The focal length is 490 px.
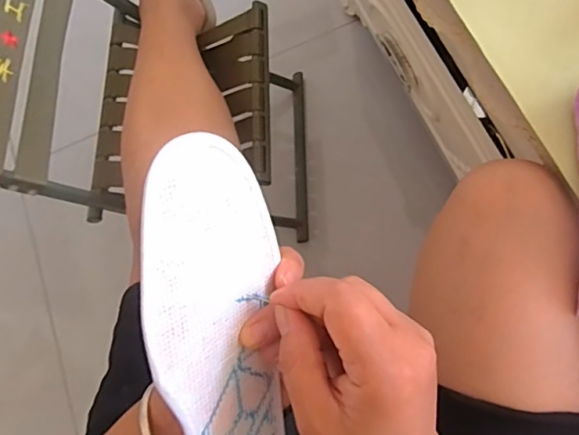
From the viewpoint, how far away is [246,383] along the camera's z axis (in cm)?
28.5

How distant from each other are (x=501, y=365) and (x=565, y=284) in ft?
0.259

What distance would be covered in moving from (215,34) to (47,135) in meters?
0.281

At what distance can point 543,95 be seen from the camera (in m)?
0.383

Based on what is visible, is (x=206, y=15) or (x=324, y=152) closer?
(x=206, y=15)

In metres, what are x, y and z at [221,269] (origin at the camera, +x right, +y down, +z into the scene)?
(-0.031, 0.024, 0.255)

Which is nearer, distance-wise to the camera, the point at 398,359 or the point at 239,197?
the point at 398,359

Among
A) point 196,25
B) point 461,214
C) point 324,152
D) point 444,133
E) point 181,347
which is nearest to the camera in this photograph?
point 181,347

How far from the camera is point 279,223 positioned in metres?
0.922

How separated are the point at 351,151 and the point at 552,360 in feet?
3.068

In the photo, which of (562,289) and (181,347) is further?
(562,289)

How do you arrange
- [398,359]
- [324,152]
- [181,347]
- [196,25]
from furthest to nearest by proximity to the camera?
[324,152] → [196,25] → [181,347] → [398,359]

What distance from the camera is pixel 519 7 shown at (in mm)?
411

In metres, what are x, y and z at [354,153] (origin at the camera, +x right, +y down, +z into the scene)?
(0.174, -0.168, 1.238)

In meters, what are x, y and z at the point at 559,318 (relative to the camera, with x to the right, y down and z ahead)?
(0.205, 0.077, 0.346)

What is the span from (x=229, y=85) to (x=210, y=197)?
1.704 feet

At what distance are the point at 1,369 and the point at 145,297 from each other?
5.382 feet

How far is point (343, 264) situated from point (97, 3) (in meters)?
0.726

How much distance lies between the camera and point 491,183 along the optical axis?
38.4cm

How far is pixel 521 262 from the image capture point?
1.156 feet

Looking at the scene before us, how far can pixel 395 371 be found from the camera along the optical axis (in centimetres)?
21.8

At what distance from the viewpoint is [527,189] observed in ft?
1.196

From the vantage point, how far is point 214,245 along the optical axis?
0.249m
